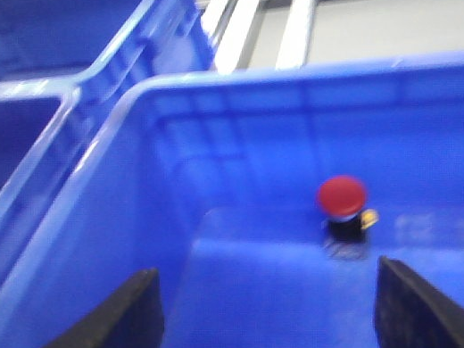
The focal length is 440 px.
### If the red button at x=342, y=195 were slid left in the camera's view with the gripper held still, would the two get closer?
Yes.

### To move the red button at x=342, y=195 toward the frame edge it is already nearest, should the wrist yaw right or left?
Left.

